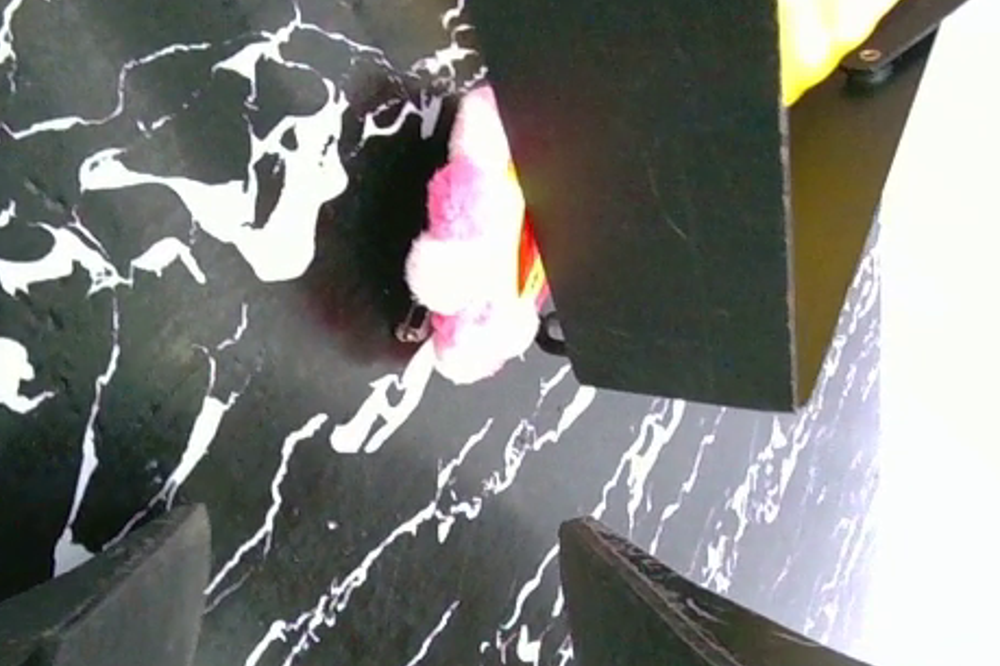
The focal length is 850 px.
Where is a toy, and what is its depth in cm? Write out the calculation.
Location: (476, 273)
Opposite edges: (464, 382), (494, 101)
Apparent span = sqrt((494 - 464)**2 + (382 - 101)**2) = 283 px
True span ~ 5.6 cm
Distance = focal length * true span / apparent span = 850 * 5.6 / 283 = 16.8 cm
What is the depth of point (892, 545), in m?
0.713
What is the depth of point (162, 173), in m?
0.137
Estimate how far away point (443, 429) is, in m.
0.206
